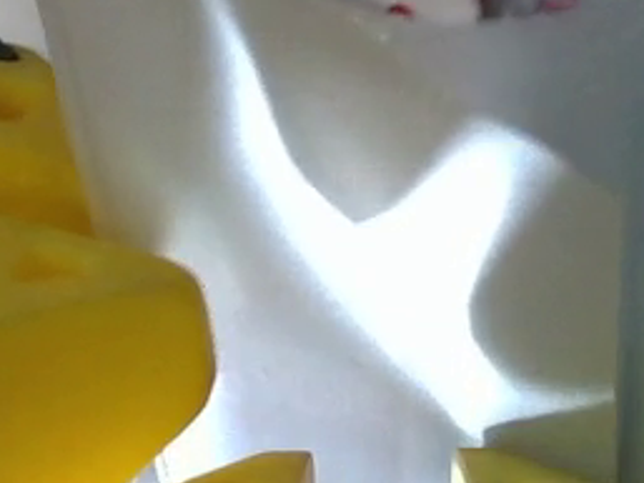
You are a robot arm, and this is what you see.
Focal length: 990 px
How far is the spot at pixel (404, 256) from me, looking through this camera? The depth is 3.7 in.
Depth order question: does the spot at pixel (374, 384) come after the spot at pixel (600, 414) going away from the camera? Yes or no? yes
How far are the spot at pixel (301, 231) and the spot at pixel (404, 256) from each other? 0.5 in
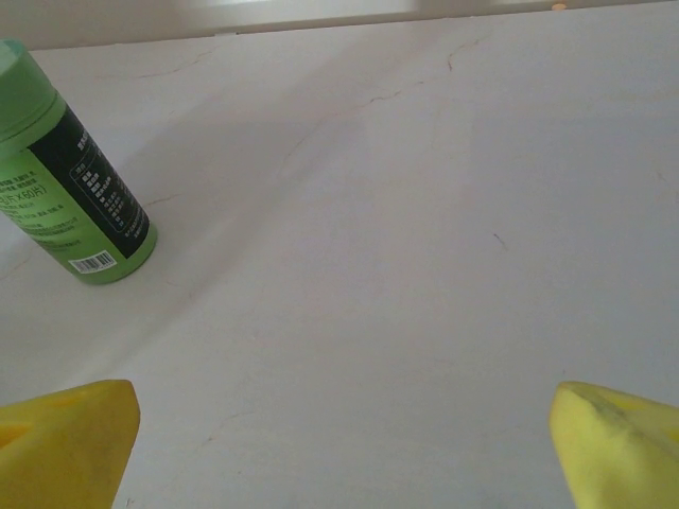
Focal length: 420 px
How far is the spot at pixel (493, 311) from me, looking through this camera? The depth is 7.0 in.
Depth order question: does the spot at pixel (238, 374) come after the spot at pixel (517, 225) going away from the camera? Yes or no? no
How far are the spot at pixel (517, 225) and the spot at pixel (387, 47) from each other? 8.1 in
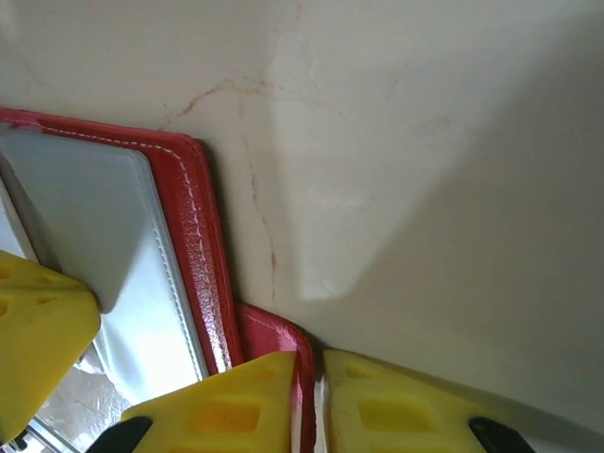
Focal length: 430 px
How far is the spot at pixel (15, 193) from me, looking through this camera? The depth is 5.1 in.
Depth order question: does the spot at pixel (110, 242) come after the spot at pixel (555, 361) going away from the camera? Yes or no? yes
How far are the spot at pixel (555, 361) and the spot at pixel (80, 443) from each other? 11.7 in
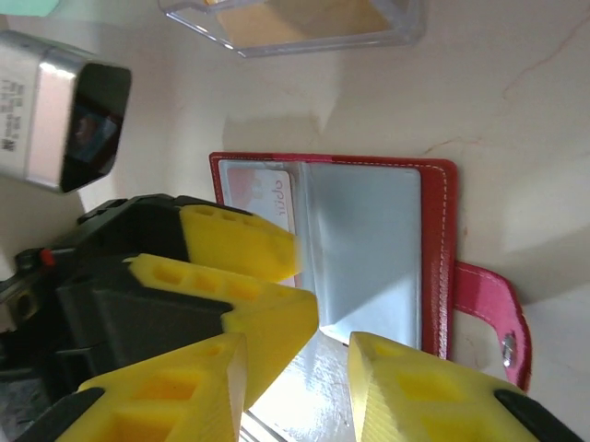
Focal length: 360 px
How far is the spot at pixel (20, 219) from me, looking through this camera? The depth is 5.1 in.
Depth order question: does the spot at pixel (541, 107) come after the spot at pixel (359, 398) going away from the camera? Yes or no? yes
How far are the spot at pixel (20, 219) and the spot at pixel (197, 204) from each other? 2.8 in
